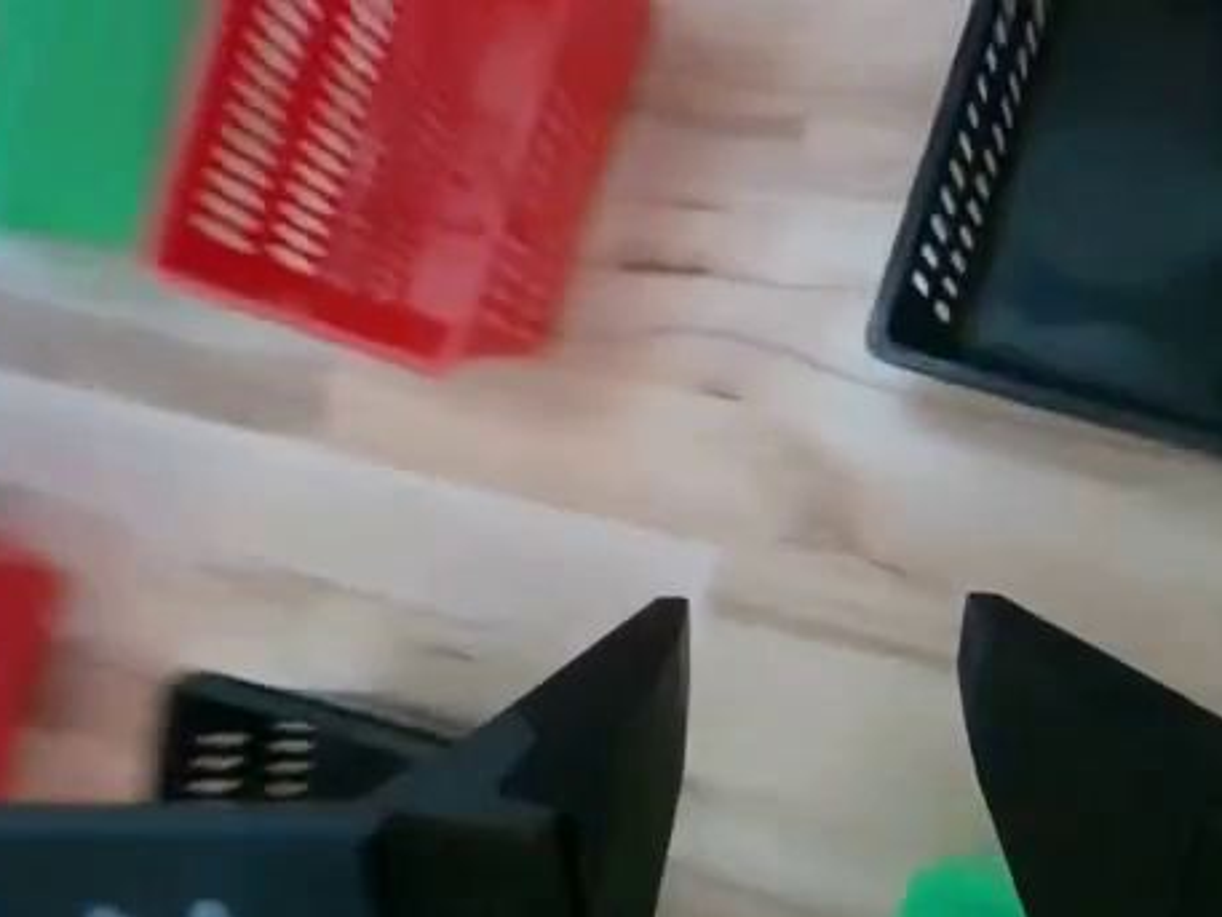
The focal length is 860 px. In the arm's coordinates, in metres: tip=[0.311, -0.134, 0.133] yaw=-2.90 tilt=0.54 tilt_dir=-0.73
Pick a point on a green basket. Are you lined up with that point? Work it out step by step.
Green basket: at (30, 84)
Where the gripper would land: (938, 590)
Gap right in the picture ≈ -0.282 m
Gap up in the picture ≈ 0.163 m
Picture right, in the arm's axes = (cos(yaw), sin(yaw)) = (cos(-2.90), sin(-2.90)) = (-0.971, -0.239)
Picture up, in the arm's axes = (-sin(yaw), cos(yaw)) = (0.239, -0.971)
Move = gap right × picture right + gap up × picture up = -0.282 × (-0.971, -0.239) + 0.163 × (0.239, -0.971) = (0.313, -0.091) m
Target = tip + move = (0.311, -0.134) + (0.313, -0.091) = (0.624, -0.225) m
Distance to move = √(0.313² + (-0.091)²) = 0.326 m
Lined up (within 0.02 m)? 0.326 ≥ 0.02, so no
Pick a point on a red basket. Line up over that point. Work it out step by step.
Red basket: at (405, 118)
Where the gripper would land: (938, 590)
Gap right in the picture ≈ -0.181 m
Gap up in the picture ≈ 0.163 m
Picture right, in the arm's axes = (cos(yaw), sin(yaw)) = (cos(-2.90), sin(-2.90)) = (-0.971, -0.239)
Picture up, in the arm's axes = (-sin(yaw), cos(yaw)) = (0.239, -0.971)
Move = gap right × picture right + gap up × picture up = -0.181 × (-0.971, -0.239) + 0.163 × (0.239, -0.971) = (0.215, -0.115) m
Target = tip + move = (0.311, -0.134) + (0.215, -0.115) = (0.526, -0.249) m
Distance to move = √(0.215² + (-0.115)²) = 0.244 m
Lined up before the move (within 0.02 m)? 0.244 ≥ 0.02, so no
